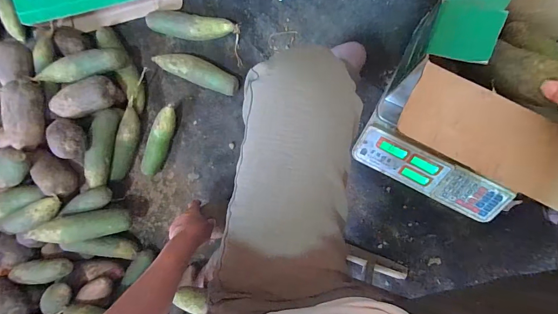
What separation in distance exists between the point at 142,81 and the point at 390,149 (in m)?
0.59

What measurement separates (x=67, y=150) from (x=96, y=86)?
14.5 centimetres

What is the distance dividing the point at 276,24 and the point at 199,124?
0.29 metres

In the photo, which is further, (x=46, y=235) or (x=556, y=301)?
(x=46, y=235)

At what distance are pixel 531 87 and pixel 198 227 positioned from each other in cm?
50.4

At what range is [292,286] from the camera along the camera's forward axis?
14.48 inches

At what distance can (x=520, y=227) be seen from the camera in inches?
26.88

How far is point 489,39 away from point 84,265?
85.4 centimetres

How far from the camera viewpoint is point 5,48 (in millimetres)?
703

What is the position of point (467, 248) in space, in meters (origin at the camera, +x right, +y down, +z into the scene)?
(0.417, 0.204, 0.716)

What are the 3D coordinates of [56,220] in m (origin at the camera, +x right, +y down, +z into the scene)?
(-0.477, 0.137, 0.697)

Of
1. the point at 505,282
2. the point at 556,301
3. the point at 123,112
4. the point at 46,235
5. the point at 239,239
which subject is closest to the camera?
the point at 239,239

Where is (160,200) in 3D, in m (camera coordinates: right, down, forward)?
(-0.293, 0.108, 0.804)

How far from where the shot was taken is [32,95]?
708mm

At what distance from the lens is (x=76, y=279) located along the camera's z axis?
0.72 metres

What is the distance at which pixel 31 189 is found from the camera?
0.75 m

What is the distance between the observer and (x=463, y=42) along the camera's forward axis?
397 mm

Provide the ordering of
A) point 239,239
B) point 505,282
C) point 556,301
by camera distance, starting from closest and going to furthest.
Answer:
point 239,239, point 556,301, point 505,282

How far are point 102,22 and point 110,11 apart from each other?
0.115ft

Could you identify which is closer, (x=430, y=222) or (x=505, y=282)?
(x=505, y=282)

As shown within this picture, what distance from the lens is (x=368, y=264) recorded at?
28.09 inches

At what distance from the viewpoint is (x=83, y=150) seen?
2.374 feet

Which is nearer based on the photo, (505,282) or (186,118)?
(505,282)
